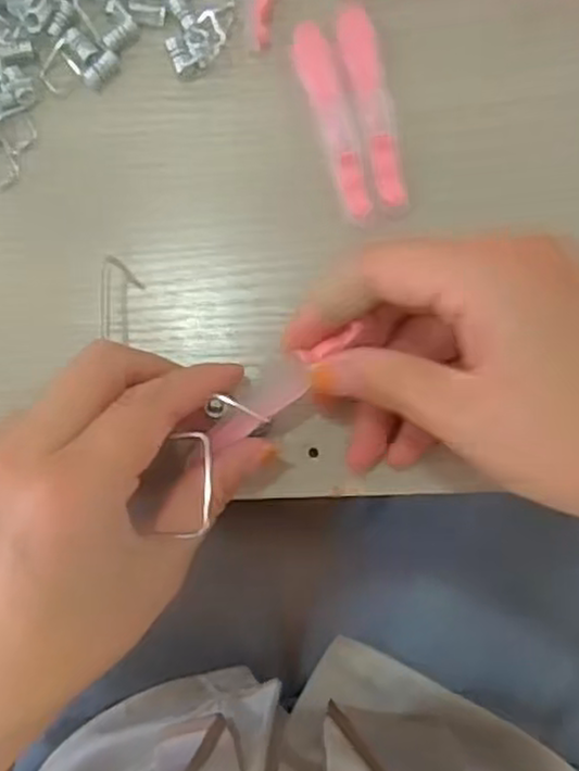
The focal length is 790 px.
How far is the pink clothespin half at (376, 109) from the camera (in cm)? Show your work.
Opposite edges: (349, 6), (397, 210)
Actual size ≈ 7.5 cm
Apparent size = √((397 − 349)² + (210 − 6)²) = 210 px
Depth = focal length × actual size / apparent size = 790 × 7.5 / 210 = 28.2 cm
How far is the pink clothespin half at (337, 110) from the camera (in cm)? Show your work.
Opposite edges: (302, 23), (369, 219)
Actual size ≈ 7.5 cm
Apparent size = √((369 − 302)² + (219 − 23)²) = 207 px
Depth = focal length × actual size / apparent size = 790 × 7.5 / 207 = 28.6 cm
